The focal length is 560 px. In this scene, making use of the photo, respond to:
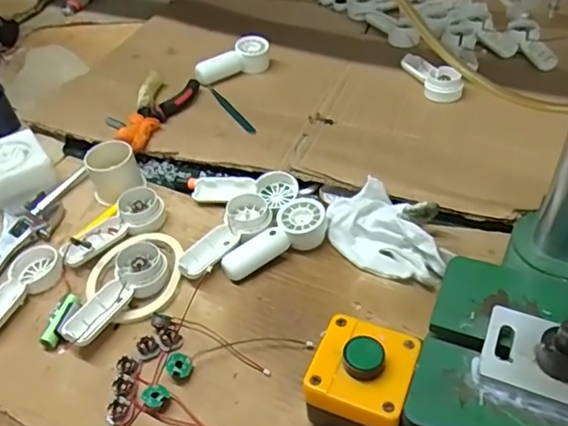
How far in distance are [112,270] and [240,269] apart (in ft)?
0.406

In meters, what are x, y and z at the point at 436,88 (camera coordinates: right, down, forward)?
(0.194, -0.158, 0.710)

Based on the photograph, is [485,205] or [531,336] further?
[485,205]

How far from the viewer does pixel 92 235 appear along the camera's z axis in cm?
55.4

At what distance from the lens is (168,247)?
0.551m

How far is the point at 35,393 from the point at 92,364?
47 mm

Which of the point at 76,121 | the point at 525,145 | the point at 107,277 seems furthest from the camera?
the point at 76,121

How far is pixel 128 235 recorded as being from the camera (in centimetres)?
56.5

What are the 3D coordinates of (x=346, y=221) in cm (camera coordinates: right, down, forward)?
(6.2, 0.9, 54.7)

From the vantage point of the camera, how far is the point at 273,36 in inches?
36.70

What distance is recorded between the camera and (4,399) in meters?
0.452

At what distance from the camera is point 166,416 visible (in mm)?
432

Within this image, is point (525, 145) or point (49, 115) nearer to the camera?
point (525, 145)

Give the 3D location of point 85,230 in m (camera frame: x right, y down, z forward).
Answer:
(-0.202, 0.017, 0.568)

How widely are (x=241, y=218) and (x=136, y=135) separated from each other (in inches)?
7.67

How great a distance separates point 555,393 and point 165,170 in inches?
18.30

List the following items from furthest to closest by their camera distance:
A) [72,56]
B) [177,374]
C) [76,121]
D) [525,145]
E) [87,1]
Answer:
[87,1], [72,56], [76,121], [525,145], [177,374]

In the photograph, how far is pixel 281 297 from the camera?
1.652 ft

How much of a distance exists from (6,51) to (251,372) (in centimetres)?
71.4

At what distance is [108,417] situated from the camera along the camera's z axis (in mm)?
427

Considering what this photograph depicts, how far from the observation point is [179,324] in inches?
18.99

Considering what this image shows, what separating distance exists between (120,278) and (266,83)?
37.7cm

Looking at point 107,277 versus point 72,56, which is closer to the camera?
point 107,277
